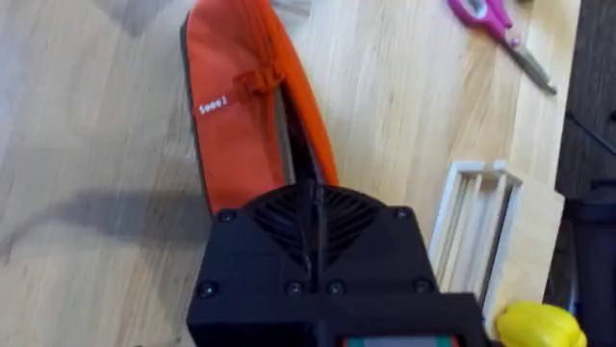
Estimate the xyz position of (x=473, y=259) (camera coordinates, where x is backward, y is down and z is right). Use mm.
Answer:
(-348, 90, 159)

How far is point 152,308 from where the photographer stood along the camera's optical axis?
0.263m

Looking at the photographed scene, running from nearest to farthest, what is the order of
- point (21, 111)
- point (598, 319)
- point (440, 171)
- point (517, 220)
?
point (21, 111)
point (517, 220)
point (440, 171)
point (598, 319)

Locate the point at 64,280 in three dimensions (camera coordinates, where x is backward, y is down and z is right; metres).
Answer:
(-0.243, 0.078, -0.171)

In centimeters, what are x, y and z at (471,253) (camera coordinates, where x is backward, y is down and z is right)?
(-35.2, 8.4, 15.9)

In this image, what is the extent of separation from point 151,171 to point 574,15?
553mm

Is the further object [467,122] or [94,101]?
[467,122]

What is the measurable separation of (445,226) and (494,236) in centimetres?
4.6

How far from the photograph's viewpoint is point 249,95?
0.698 feet

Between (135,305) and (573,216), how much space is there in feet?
4.314

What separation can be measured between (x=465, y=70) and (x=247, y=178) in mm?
291

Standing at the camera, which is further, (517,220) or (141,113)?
(517,220)

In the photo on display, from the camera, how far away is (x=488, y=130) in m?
0.407

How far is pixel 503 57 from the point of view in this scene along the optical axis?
417mm

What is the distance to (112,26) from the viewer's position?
256mm

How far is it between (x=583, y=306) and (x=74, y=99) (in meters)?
1.412

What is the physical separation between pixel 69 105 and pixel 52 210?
0.241 ft

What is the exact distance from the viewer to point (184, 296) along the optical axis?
0.890ft

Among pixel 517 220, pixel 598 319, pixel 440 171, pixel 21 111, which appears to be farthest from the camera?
pixel 598 319

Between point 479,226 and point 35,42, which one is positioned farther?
point 479,226

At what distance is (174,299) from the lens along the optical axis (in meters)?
0.268

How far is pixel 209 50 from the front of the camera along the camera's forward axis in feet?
0.741

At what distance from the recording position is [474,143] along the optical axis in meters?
0.398
